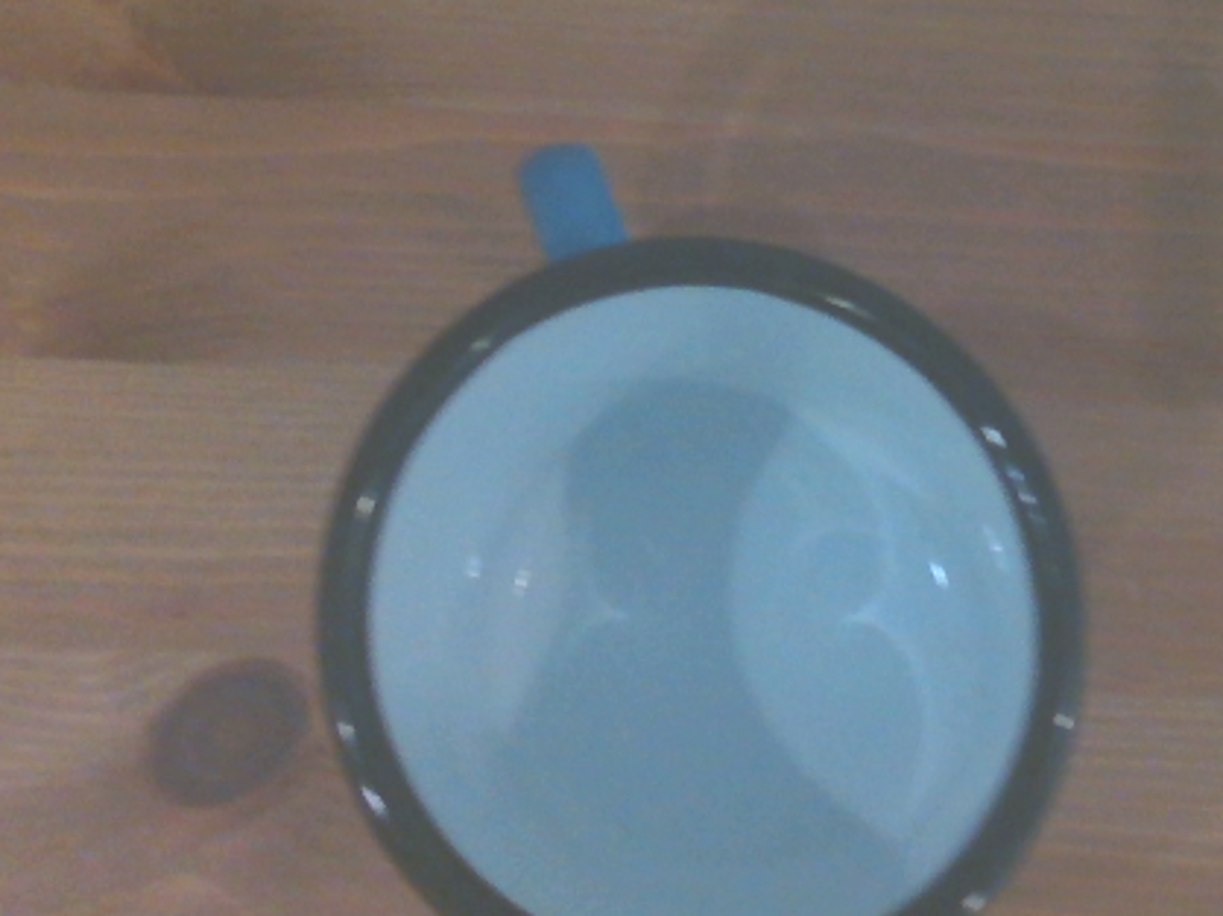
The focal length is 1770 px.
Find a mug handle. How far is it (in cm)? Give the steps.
Location: (572, 209)
Edge pixels: (532, 214), (606, 186)
Apparent size = √((606 - 532)² + (214 - 186)²) = 79 px
Real size ≈ 1.1 cm
Depth = focal length · real size / apparent size = 1770 · 1.1 / 79 = 24.6 cm
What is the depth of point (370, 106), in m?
0.303
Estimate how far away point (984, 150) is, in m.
0.304
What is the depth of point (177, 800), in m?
0.277
